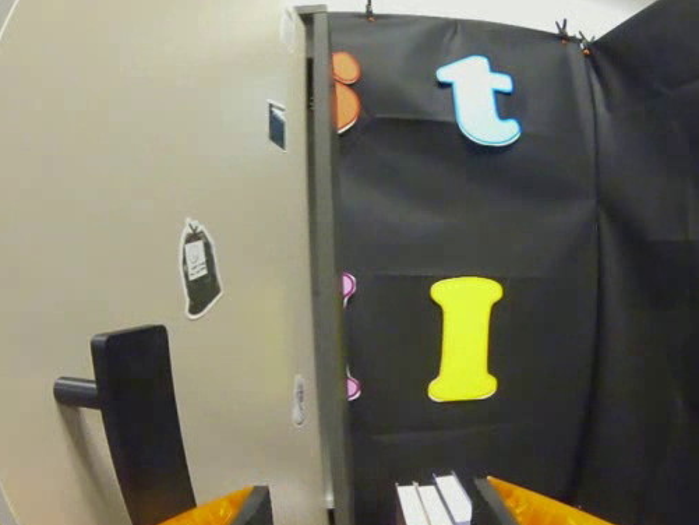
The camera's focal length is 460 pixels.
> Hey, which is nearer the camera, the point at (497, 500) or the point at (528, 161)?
point at (497, 500)
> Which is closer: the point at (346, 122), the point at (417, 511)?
point at (417, 511)
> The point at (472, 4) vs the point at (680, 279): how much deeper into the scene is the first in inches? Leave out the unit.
9.2
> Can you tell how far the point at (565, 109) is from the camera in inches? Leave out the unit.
36.7
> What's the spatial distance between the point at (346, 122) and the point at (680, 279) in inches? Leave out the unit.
30.1
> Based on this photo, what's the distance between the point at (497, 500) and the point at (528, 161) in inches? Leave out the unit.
36.8
